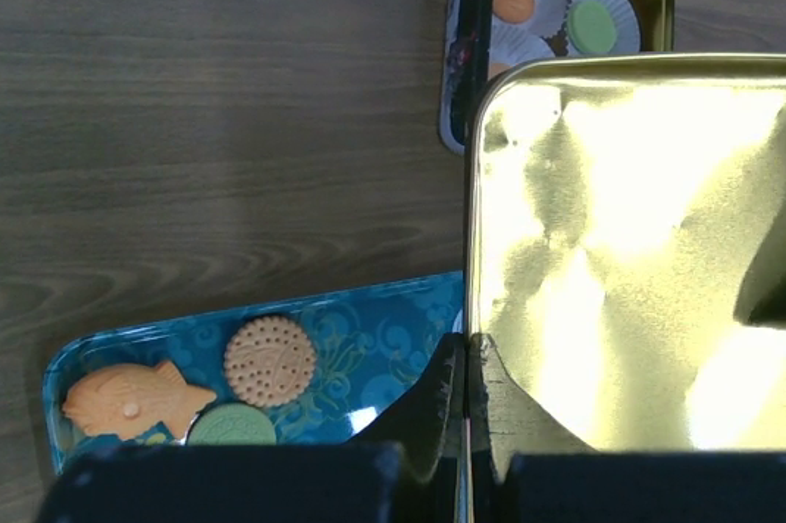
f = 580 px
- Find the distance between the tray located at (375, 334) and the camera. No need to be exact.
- Roughly 14 inches from the viewpoint.
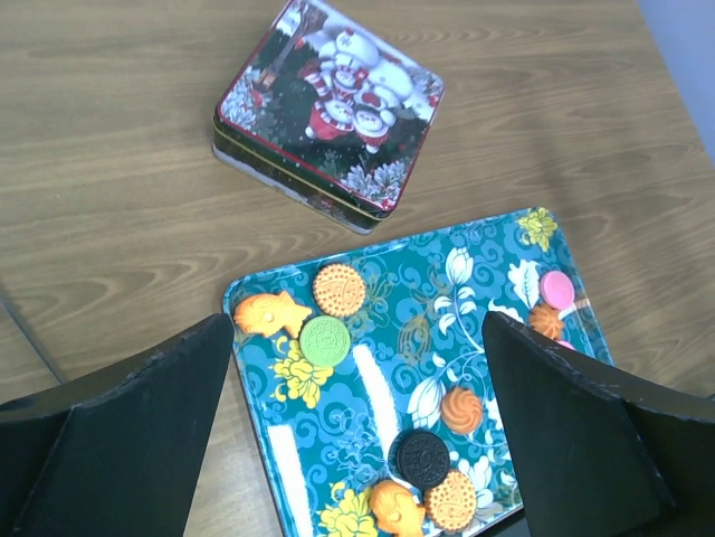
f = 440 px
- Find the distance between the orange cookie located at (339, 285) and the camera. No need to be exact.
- Roughly 15 inches from the viewpoint.
